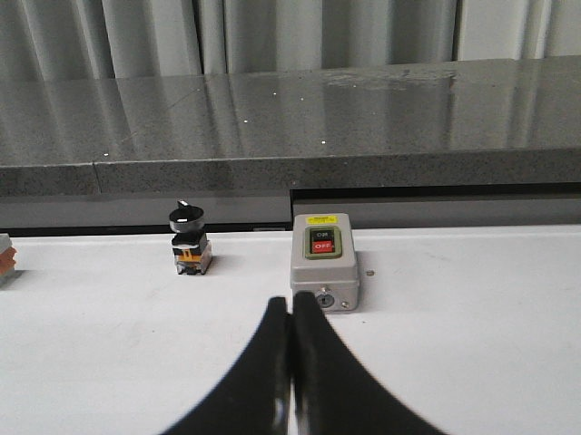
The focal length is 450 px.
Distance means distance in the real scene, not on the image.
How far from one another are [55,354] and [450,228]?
41.7cm

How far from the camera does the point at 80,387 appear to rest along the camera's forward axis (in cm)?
33.7

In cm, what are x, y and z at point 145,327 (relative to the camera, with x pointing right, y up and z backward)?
(-12.4, -10.6, -39.4)

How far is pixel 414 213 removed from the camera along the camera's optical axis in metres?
0.520

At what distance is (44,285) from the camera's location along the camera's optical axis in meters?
0.461

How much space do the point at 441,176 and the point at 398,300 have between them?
0.154 meters

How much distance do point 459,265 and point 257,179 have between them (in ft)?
0.757

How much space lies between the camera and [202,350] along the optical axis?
0.366 m

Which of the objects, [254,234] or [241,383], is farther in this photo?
[254,234]

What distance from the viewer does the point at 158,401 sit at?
323 mm

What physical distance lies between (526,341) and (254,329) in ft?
0.711

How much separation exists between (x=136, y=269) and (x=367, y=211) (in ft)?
0.871

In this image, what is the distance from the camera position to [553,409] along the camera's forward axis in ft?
0.971

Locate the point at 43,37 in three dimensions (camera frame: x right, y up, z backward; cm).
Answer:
(-58.6, 40.7, -108.2)

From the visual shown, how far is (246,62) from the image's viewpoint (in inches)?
42.65

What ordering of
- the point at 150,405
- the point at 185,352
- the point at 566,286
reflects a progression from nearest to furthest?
the point at 150,405 → the point at 185,352 → the point at 566,286

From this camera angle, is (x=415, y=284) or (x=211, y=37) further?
(x=211, y=37)

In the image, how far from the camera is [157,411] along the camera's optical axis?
314 millimetres

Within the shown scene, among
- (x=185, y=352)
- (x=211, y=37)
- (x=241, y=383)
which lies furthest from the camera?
(x=211, y=37)

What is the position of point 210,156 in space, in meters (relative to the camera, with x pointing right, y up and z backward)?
(-0.088, 0.058, -0.507)

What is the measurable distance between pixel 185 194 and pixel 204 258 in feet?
0.318

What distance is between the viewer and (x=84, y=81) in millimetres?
1057

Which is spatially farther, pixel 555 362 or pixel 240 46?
pixel 240 46
